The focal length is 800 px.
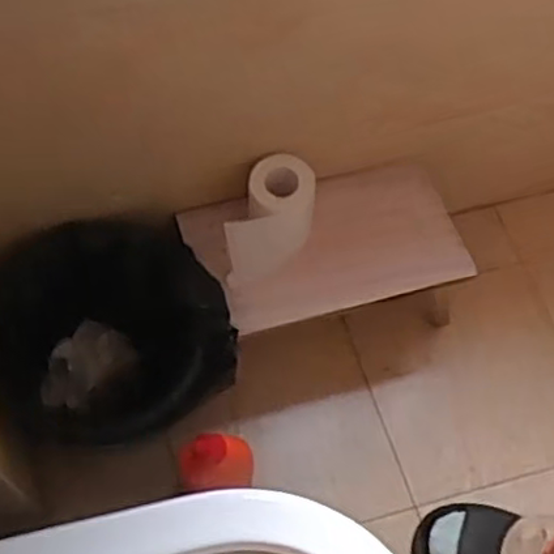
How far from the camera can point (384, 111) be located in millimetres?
1018

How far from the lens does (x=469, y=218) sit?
1.342 metres

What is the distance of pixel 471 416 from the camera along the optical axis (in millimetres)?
1226

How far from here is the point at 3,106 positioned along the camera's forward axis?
2.608 ft

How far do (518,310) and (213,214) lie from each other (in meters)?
0.535

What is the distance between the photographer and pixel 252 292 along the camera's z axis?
3.338 ft

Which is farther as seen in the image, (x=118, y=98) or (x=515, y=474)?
(x=515, y=474)

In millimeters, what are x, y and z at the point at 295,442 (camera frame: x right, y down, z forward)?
(25, 233, 1161)

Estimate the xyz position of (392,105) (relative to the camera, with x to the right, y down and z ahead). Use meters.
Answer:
(0.143, -0.216, 1.010)

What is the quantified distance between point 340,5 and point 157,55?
19.6 centimetres

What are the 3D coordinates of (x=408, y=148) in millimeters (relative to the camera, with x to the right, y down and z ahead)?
(177, -177, 1108)

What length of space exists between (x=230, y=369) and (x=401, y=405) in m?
0.376

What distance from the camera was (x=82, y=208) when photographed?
98.2 cm

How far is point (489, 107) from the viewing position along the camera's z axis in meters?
1.085

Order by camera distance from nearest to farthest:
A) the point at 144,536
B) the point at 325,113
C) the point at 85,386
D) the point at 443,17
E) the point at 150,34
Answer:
the point at 144,536 < the point at 150,34 < the point at 443,17 < the point at 325,113 < the point at 85,386

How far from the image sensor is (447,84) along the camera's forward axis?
100.3 cm

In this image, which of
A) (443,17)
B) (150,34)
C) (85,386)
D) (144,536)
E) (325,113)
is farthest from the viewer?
(85,386)

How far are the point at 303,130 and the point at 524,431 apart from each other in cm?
56.9

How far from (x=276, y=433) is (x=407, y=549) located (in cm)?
22.8

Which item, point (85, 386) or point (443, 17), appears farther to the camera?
point (85, 386)

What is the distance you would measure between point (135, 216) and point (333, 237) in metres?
0.262

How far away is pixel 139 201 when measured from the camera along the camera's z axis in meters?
1.020
